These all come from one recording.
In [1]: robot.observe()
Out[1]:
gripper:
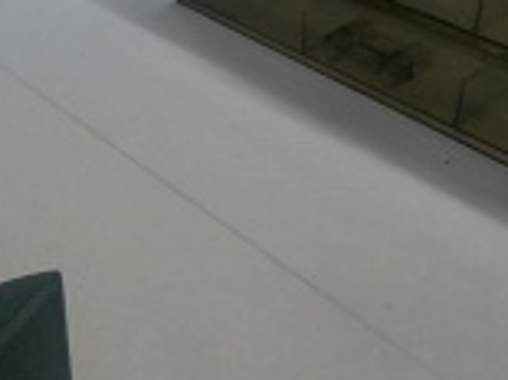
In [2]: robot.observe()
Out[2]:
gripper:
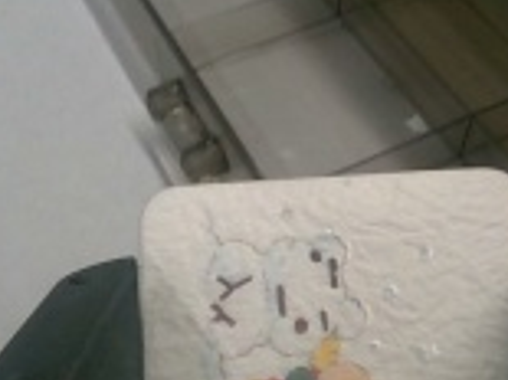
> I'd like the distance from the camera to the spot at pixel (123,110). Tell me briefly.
About 23.0cm from the camera.
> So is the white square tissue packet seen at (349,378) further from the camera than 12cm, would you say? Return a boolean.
False
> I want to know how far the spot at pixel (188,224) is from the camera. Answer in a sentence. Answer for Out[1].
The camera is 21.6cm from the spot at pixel (188,224).
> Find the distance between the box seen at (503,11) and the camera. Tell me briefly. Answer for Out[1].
21.1cm, roughly.
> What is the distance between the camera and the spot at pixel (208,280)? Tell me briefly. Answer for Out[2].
About 8.9cm from the camera.
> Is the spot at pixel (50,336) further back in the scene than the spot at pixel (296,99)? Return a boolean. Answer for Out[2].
False
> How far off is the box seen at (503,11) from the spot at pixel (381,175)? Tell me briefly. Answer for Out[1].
~6.0cm
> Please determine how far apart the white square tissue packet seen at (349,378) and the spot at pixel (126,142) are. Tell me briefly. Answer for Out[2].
Looks like 15.1cm.
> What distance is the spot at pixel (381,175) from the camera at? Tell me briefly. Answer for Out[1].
Around 23.0cm.
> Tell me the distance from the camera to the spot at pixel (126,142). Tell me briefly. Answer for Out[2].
Depth: 22.2cm.
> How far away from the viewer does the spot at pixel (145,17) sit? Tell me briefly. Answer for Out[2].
Roughly 22.8cm.
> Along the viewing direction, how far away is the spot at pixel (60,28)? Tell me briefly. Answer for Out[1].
Roughly 31.7cm from the viewpoint.
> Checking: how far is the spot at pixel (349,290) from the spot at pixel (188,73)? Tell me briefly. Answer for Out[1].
Roughly 12.6cm in a straight line.
